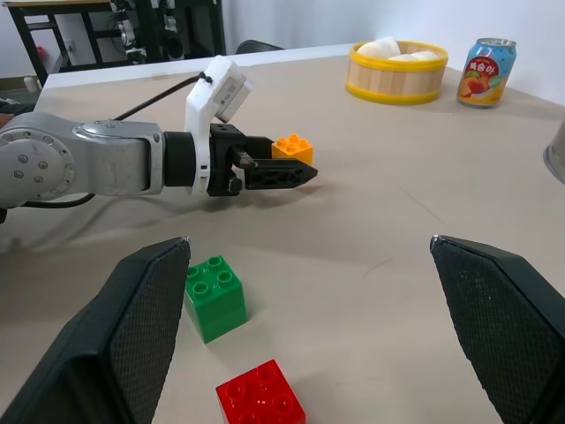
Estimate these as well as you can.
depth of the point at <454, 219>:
12.7 in
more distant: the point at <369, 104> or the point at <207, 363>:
the point at <369, 104>
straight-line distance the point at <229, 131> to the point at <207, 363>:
7.6 in
